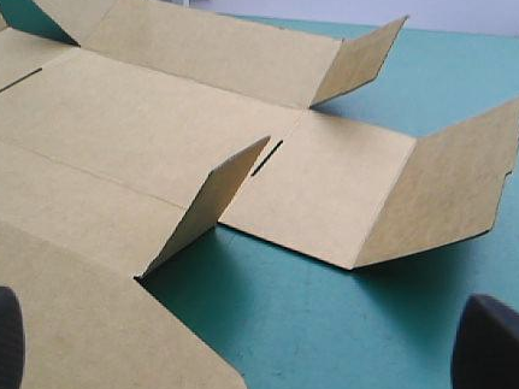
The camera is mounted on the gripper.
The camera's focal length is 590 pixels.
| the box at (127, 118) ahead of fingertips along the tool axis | 41.9 cm. |
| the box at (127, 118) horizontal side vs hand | Left. |
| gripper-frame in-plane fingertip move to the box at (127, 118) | Left: 9.9 cm, then down: 6.9 cm. |
